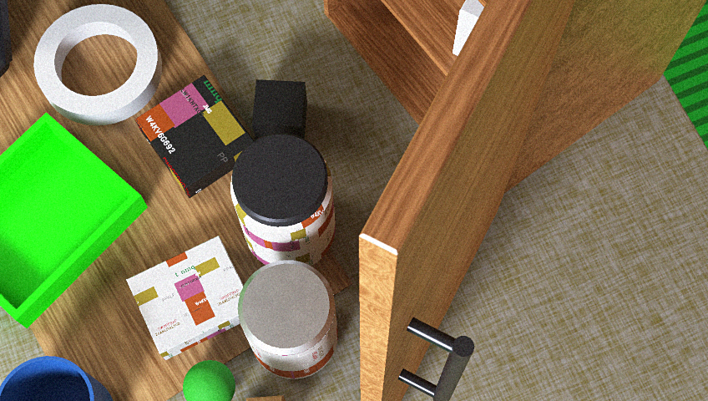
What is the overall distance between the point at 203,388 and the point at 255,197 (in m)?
0.164

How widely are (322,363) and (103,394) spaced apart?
0.586ft

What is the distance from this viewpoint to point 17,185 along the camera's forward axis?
94.9cm

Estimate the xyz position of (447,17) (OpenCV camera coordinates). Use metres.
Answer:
(0.075, -0.146, 0.844)

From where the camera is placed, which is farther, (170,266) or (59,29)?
(59,29)

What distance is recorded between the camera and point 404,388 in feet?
2.721

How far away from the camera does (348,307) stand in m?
0.915

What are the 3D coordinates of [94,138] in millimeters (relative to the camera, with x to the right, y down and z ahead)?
(-237, -57, 967)

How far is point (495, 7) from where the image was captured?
1.223ft

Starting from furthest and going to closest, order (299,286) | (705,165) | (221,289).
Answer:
1. (705,165)
2. (221,289)
3. (299,286)

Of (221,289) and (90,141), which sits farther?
(90,141)

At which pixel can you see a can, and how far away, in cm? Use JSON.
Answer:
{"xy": [289, 318], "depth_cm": 79.7}

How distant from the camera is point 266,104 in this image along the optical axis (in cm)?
93.0

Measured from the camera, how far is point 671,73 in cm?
199.4

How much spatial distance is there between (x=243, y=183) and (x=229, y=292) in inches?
4.76

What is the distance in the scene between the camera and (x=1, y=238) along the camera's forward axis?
932 millimetres

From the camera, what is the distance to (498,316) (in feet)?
2.990

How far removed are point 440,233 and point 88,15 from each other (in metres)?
0.619
